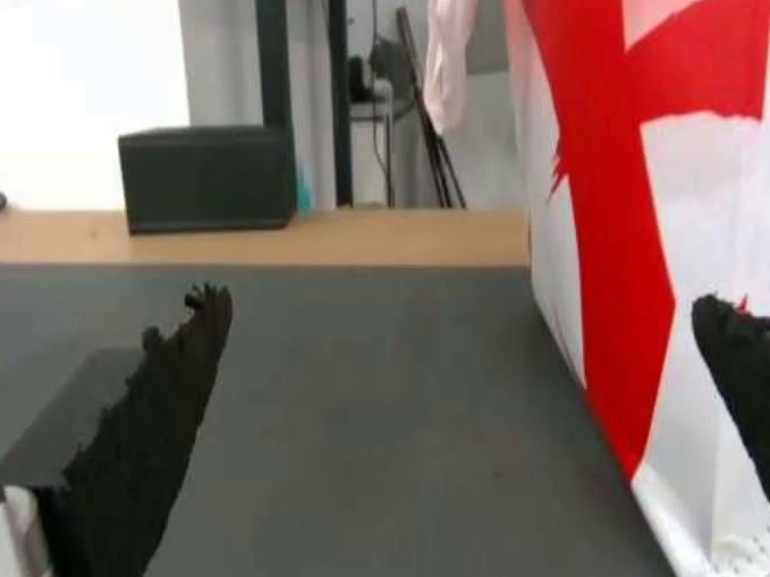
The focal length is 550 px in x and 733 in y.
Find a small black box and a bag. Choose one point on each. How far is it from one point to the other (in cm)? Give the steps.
Small black box: at (210, 178), depth ≈ 70.7 cm
Bag: at (736, 67), depth ≈ 17.4 cm
Offset across the image ≈ 37.0 cm
Depth offset = 70.7 - 17.4 = 53.3 cm
Total distance = √(offset across the image² + depth offset²) = √(37.0² + 53.3²) = 64.9 cm
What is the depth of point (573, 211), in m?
0.264
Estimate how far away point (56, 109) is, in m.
0.846
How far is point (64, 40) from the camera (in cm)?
81.9
